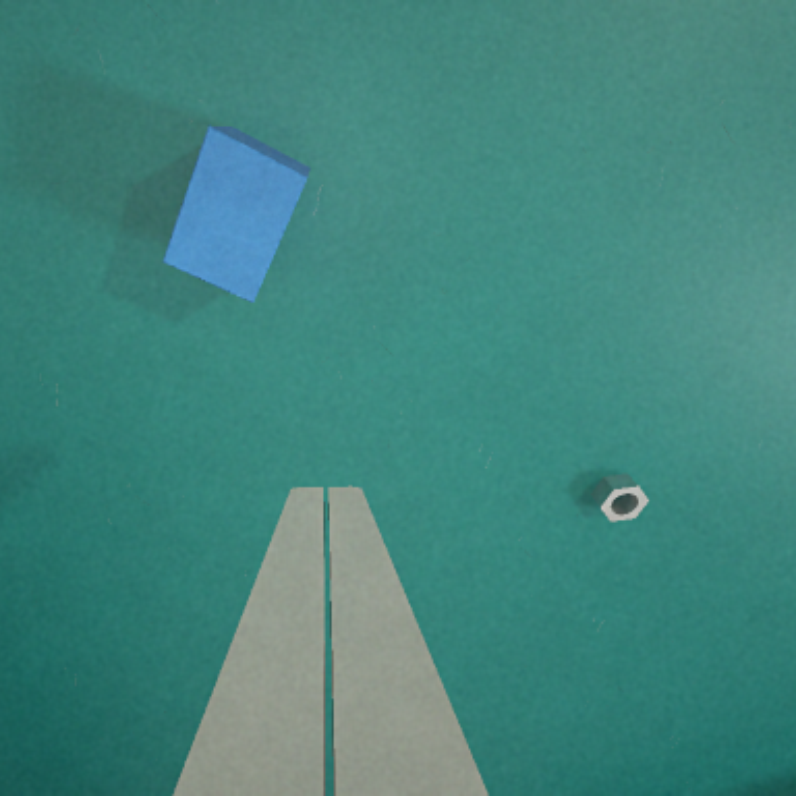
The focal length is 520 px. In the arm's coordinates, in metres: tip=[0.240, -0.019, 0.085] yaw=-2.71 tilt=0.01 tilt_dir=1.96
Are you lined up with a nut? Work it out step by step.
Nut: pixel (622, 504)
Going straight down, the gripper lands at: (323, 283)
Error right in the picture: about 0.191 m
Error up in the picture: about -0.145 m
Picture right, in the arm's axes = (cos(yaw), sin(yaw)) = (cos(-2.71), sin(-2.71)) = (-0.908, -0.418)
Picture up, in the arm's axes = (-sin(yaw), cos(yaw)) = (0.418, -0.908)
Move = error right * picture right + error up * picture up = 0.191 * (-0.908, -0.418) + (-0.145) * (0.418, -0.908) = (-0.234, 0.052) m
New position = tip + move = (0.240, -0.019) + (-0.234, 0.052) = (0.006, 0.033) m
Distance to move = sqrt((-0.234)^2 + 0.052^2) = 0.240 m
Lined up (within 0.02 m)? 0.240 >= 0.02, so no
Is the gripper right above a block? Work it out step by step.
Block: pixel (235, 212)
Going straight down, the gripper lands at: (323, 283)
Error right in the picture: about -0.034 m
Error up in the picture: about 0.044 m
Picture right, in the arm's axes = (cos(yaw), sin(yaw)) = (cos(-2.71), sin(-2.71)) = (-0.908, -0.418)
Picture up, in the arm's axes = (-sin(yaw), cos(yaw)) = (0.418, -0.908)
Move = error right * picture right + error up * picture up = -0.034 * (-0.908, -0.418) + 0.044 * (0.418, -0.908) = (0.049, -0.026) m
New position = tip + move = (0.240, -0.019) + (0.049, -0.026) = (0.289, -0.045) m
Distance to move = sqrt(0.049^2 + (-0.026)^2) = 0.055 m
Lined up (within 0.02 m)? 0.055 >= 0.02, so no
